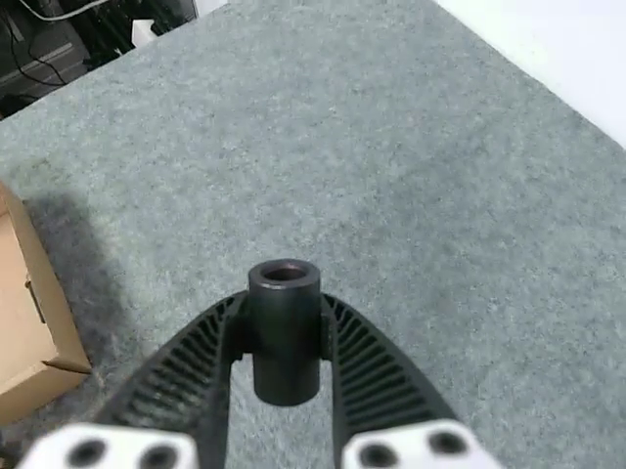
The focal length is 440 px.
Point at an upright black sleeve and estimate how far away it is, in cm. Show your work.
Location: (284, 293)
Opposite edges: (250, 332), (320, 332)
Size in the image = 320 - 250 = 70 px
Physical size ~ 2.0 cm
Distance from the camera = focal length * physical size / size in the image = 440 * 2.0 / 70 = 12.6 cm
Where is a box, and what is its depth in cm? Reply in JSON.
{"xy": [24, 323], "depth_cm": 35.2}
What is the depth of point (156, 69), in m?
0.45
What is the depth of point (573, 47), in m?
0.38
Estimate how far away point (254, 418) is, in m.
0.33
